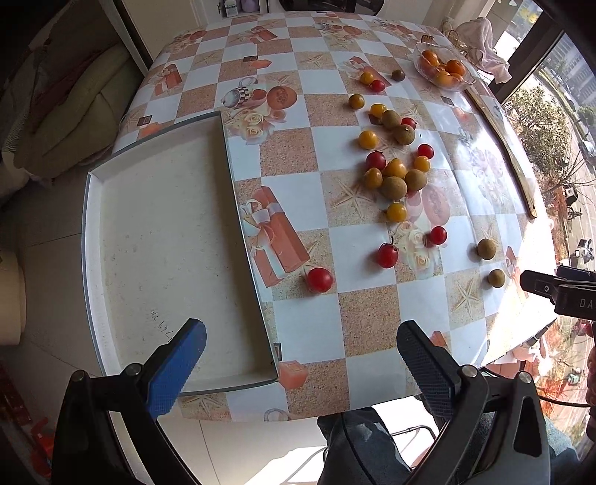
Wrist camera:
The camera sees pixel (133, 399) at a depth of 0.048 m.
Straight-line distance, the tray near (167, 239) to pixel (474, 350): 0.384 m.
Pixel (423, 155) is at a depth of 0.237 m.
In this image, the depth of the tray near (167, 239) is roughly 0.222 m.
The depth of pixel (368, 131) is 0.231 m.
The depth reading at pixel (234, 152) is 0.247 m.
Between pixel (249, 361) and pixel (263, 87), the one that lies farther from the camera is pixel (263, 87).
